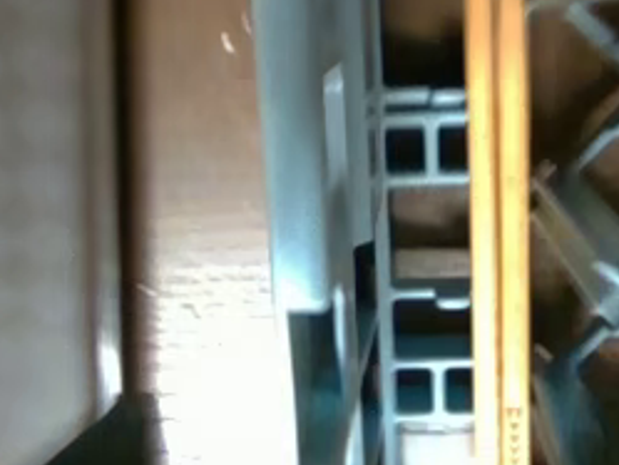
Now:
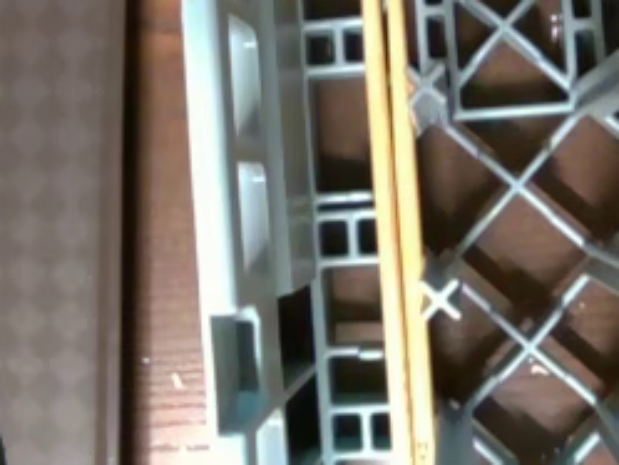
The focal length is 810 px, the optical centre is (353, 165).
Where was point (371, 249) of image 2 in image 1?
[457, 166]
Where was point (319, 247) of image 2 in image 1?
[385, 161]
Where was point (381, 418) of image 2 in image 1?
[459, 376]
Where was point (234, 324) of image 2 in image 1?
[314, 321]
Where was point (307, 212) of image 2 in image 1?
[371, 113]
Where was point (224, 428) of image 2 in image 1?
out of view
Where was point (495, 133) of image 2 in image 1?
out of view
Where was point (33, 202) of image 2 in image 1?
out of view
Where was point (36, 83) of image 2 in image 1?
out of view
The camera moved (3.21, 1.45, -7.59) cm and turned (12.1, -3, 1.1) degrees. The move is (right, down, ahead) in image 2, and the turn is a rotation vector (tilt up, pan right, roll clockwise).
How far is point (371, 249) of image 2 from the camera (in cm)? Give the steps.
Same point in image 1: (457, 166)
Lens distortion: small
Without the rotation = (457, 166) rotated by (-12.1, 3, -1.1) degrees = (505, 338)
Disparity in x = 505 - 371 = 134 px
Pixels from centre = 505 - 353 = 152 px
Depth = (focal length * move right - pixels from centre * move ahead) / disparity = (810 * 3.21 - 152 * (-7.59)) / 134 = (2600.1 - (-1153.68)) / 134 = 3753.78 / 134 = 28.0 cm
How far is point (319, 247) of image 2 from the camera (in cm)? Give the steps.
Same point in image 1: (385, 161)
Lens distortion: small
Without the rotation = (385, 161) rotated by (-12.1, 3, -1.1) degrees = (431, 334)
Disparity in x = 431 - 319 = 112 px
Pixels from centre = 431 - 353 = 78 px
Depth = (focal length * move right - pixels from centre * move ahead) / disparity = (810 * 3.21 - 78 * (-7.59)) / 112 = (2600.1 - (-592.02)) / 112 = 3192.12 / 112 = 28.5 cm
